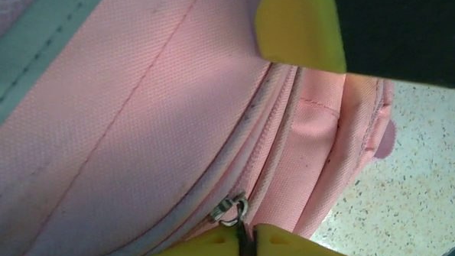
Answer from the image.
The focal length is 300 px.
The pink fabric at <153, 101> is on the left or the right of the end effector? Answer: Left.
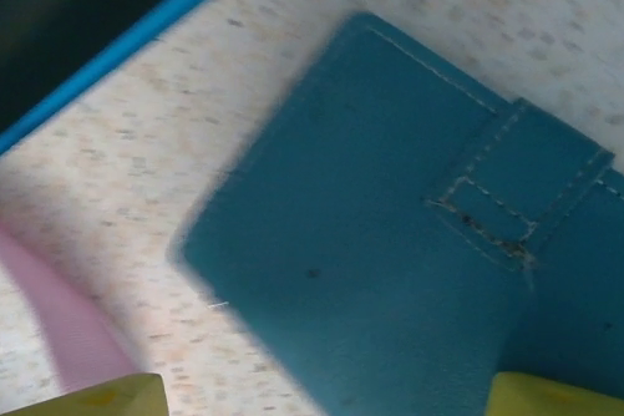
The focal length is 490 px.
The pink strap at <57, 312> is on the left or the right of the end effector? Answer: Left.
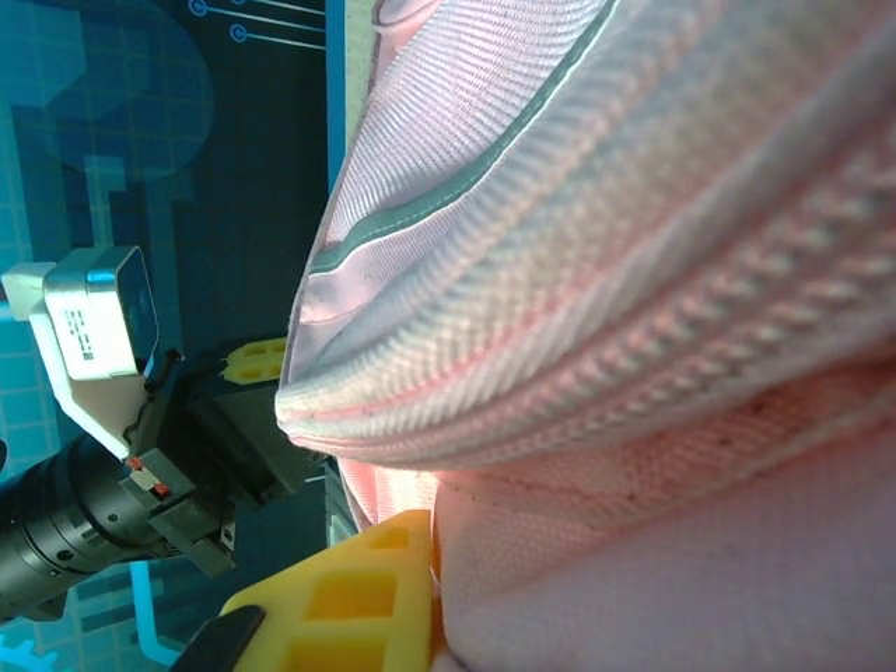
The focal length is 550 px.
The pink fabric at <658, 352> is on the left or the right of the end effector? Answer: Right.
